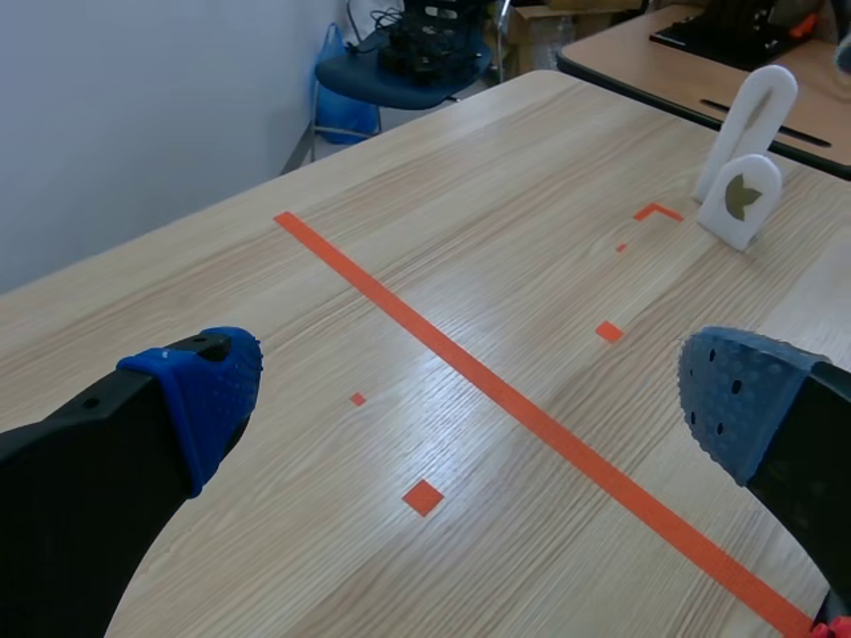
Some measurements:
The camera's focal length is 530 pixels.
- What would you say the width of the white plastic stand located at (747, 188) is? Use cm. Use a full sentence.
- The real-world width of the white plastic stand located at (747, 188) is close to 6.3 centimetres.
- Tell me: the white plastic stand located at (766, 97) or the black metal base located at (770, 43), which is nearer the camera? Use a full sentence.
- Checking the white plastic stand located at (766, 97) against the black metal base located at (770, 43), the one with less depth is the white plastic stand.
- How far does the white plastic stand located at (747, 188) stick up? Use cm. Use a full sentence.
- As it sits, the white plastic stand located at (747, 188) is 8.1 centimetres tall.
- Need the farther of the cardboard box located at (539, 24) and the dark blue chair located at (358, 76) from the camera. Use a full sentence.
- Of the cardboard box located at (539, 24) and the dark blue chair located at (358, 76), the more distant from the viewpoint is the cardboard box.
